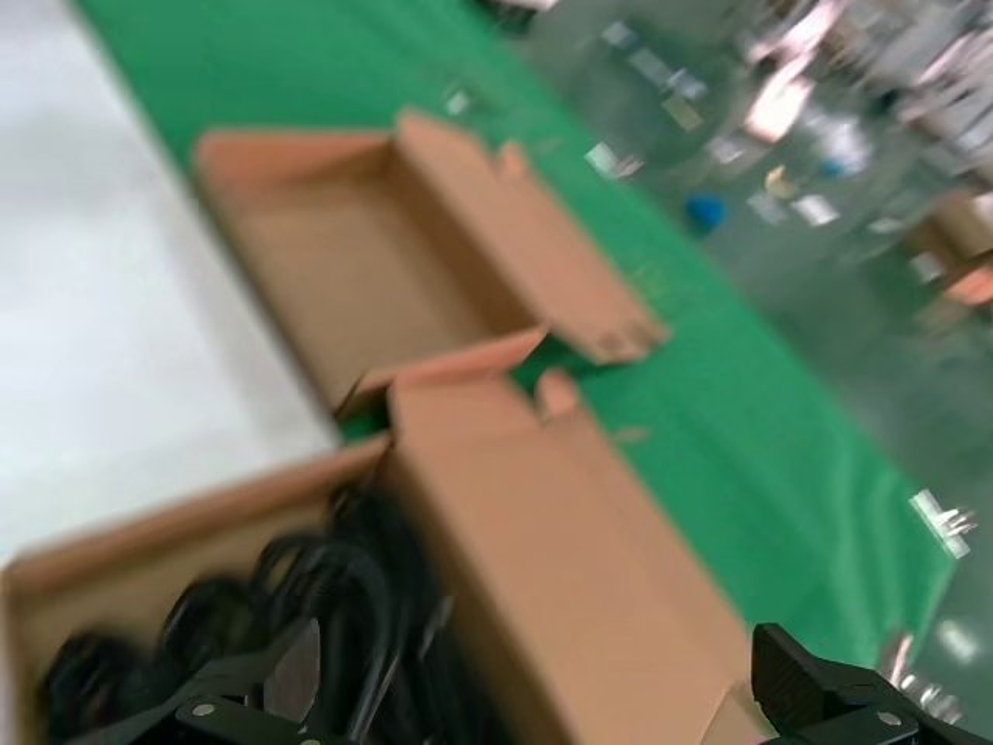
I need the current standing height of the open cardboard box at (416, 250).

1.8 in

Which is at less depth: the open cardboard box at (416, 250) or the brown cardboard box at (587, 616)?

the brown cardboard box

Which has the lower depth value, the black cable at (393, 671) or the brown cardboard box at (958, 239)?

the black cable

